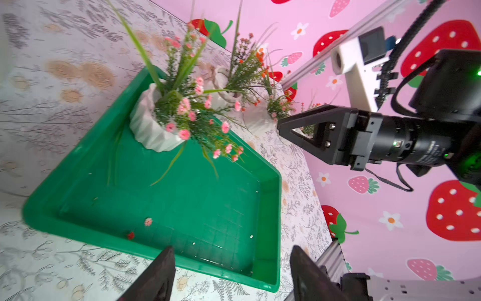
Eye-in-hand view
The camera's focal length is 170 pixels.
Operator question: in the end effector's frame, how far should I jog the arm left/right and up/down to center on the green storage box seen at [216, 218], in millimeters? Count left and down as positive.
[+36, +164]
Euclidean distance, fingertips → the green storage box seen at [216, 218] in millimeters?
246
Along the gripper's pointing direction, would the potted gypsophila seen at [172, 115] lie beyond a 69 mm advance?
Yes.
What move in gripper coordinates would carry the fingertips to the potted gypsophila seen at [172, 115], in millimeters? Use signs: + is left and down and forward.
[+69, -41, +124]
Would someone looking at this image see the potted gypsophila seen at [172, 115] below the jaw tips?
No.
